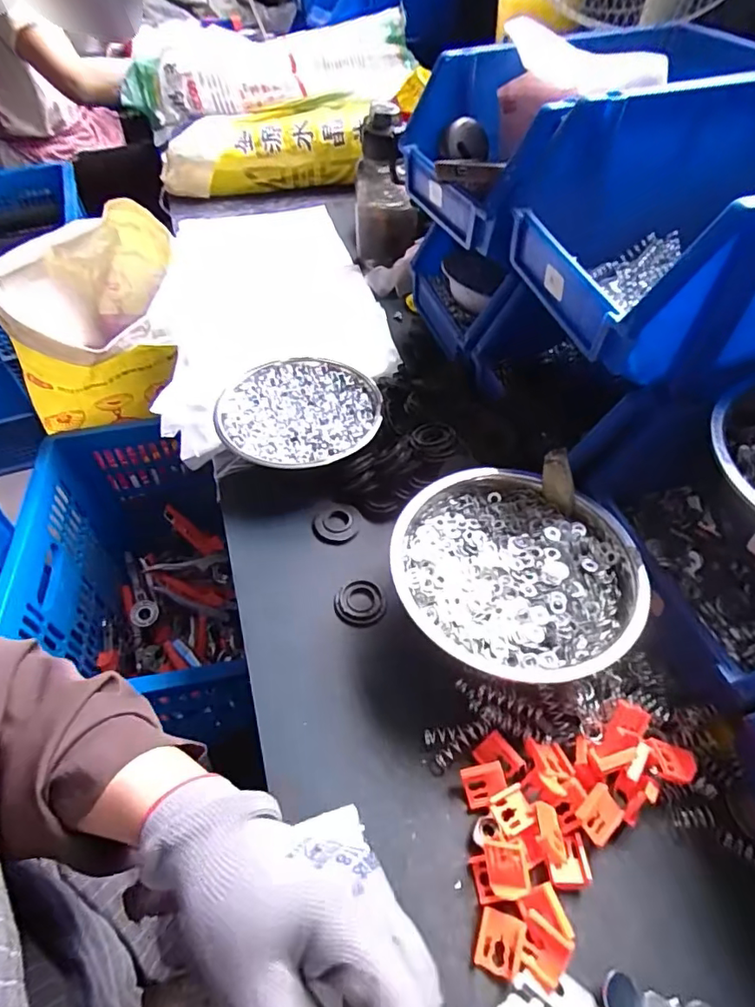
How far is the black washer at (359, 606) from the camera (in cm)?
45.7
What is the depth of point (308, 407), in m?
0.544
